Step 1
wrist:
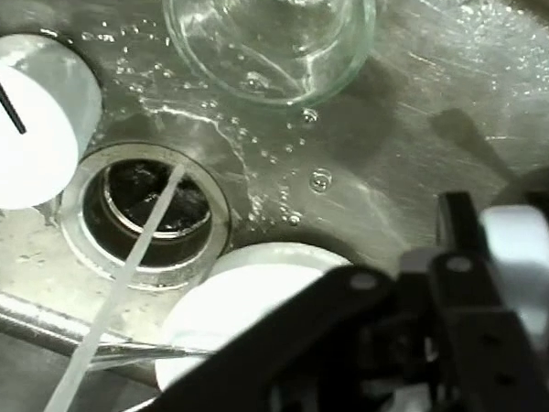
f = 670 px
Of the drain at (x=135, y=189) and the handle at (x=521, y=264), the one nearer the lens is the handle.
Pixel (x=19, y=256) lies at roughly 509 millimetres from the camera.
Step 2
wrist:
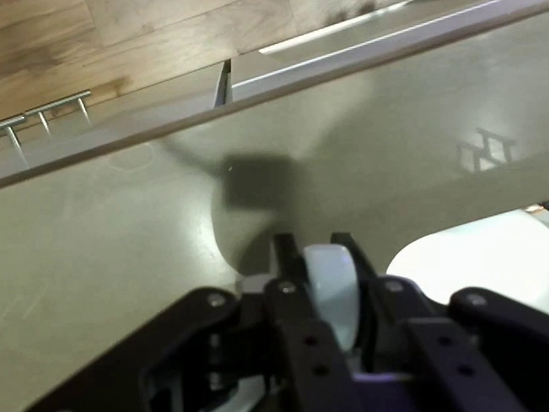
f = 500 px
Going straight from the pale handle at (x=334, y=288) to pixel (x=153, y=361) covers 60 millimetres.
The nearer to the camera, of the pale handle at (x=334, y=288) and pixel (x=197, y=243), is the pale handle at (x=334, y=288).
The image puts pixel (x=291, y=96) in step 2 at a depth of 245 millimetres.
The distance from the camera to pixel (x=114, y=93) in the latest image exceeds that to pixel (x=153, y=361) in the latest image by 1010 millimetres.
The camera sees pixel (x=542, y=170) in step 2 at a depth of 268 millimetres.
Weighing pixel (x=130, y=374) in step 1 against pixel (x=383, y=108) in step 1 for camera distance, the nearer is pixel (x=383, y=108) in step 1.
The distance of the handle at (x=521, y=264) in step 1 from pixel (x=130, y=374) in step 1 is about 431 millimetres.
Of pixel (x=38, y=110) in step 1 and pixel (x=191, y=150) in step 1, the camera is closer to pixel (x=38, y=110) in step 1.
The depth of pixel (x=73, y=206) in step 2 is 252 millimetres.
